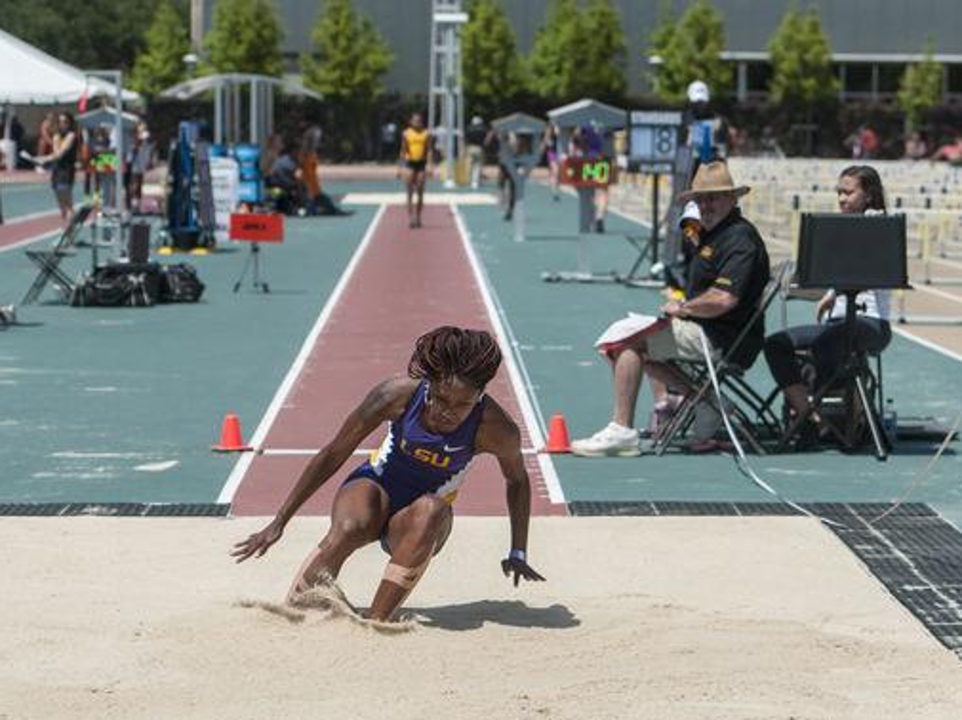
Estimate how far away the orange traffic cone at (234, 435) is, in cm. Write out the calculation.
Edges: (211, 448), (252, 448)
True span ≈ 22.0 cm
Apparent span = 252 − 211 = 41 px
Focal length ≈ 2420 px
Depth = focal length × true span ÷ apparent span = 2420 × 22.0 ÷ 41 = 1298.5 cm
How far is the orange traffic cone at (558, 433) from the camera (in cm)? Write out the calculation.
Edges: (556, 413), (558, 453)
True span ≈ 21.6 cm
Apparent span = √((558 − 556)² + (453 − 413)²) = 40 px
Depth = focal length × true span ÷ apparent span = 2420 × 21.6 ÷ 40 = 1306.8 cm
